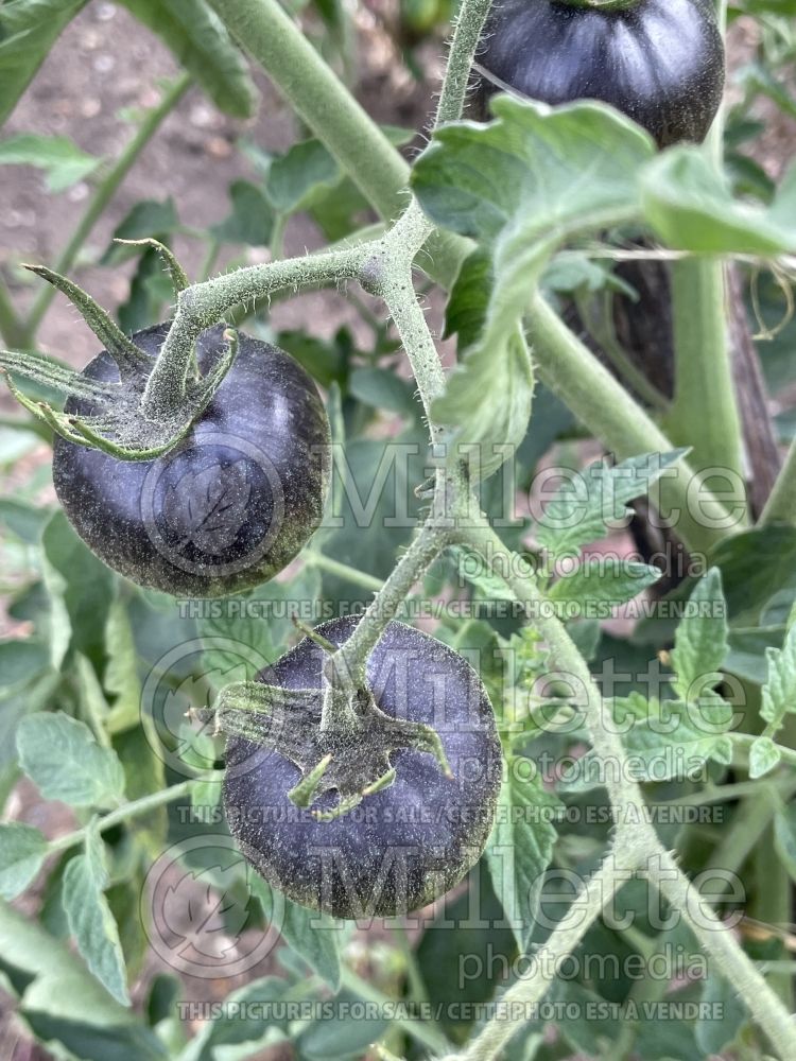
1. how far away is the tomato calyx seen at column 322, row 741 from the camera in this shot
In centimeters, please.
25.3cm
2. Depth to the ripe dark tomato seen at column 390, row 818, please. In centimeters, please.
25.3cm
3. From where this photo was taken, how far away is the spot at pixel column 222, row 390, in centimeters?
27.1cm
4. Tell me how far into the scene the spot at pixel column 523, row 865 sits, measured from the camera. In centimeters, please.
28.3cm
